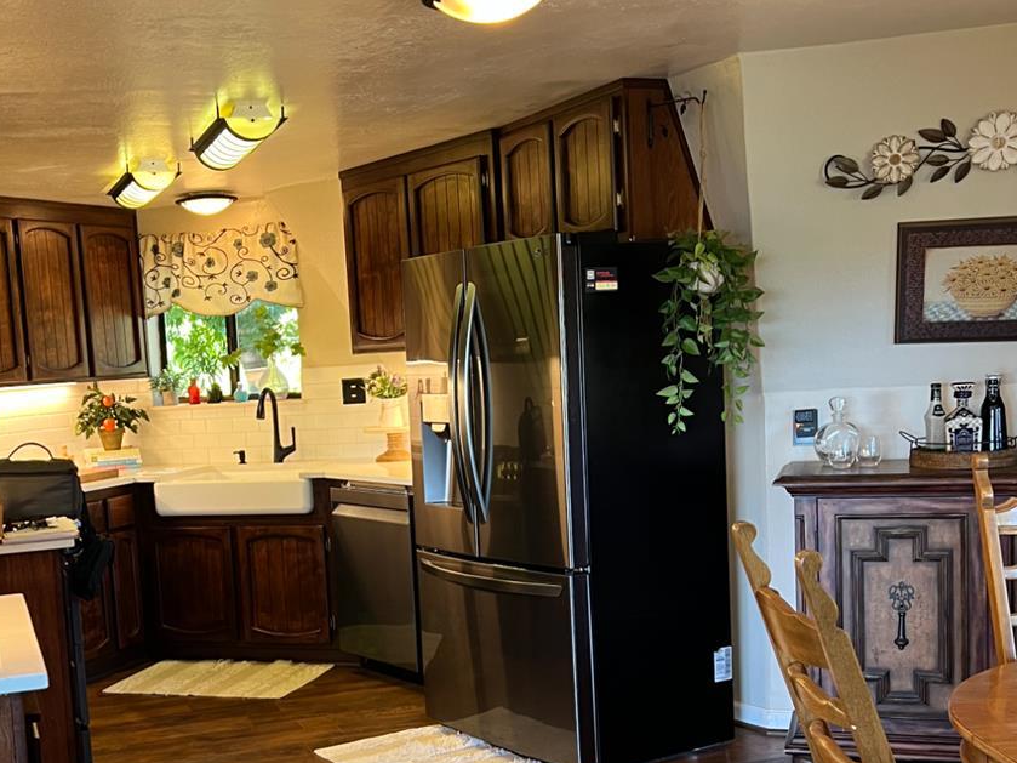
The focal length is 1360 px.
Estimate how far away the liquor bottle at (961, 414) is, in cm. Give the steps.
Endpoints: (963, 381), (963, 454)
True span ≈ 24.1 cm
Span in the image = 454 − 381 = 73 px
Distance from the camera = focal length × true span ÷ span in the image = 1360 × 24.1 ÷ 73 = 449.0 cm
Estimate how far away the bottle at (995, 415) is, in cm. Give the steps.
Endpoints: (990, 376), (996, 453)
True span ≈ 25.8 cm
Span in the image = √((996 − 990)² + (453 − 376)²) = 77 px
Distance from the camera = focal length × true span ÷ span in the image = 1360 × 25.8 ÷ 77 = 455.7 cm
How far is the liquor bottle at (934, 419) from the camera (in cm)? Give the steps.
Endpoints: (935, 382), (934, 449)
True span ≈ 22.0 cm
Span in the image = √((935 − 934)² + (449 − 382)²) = 67 px
Distance from the camera = focal length × true span ÷ span in the image = 1360 × 22.0 ÷ 67 = 446.6 cm
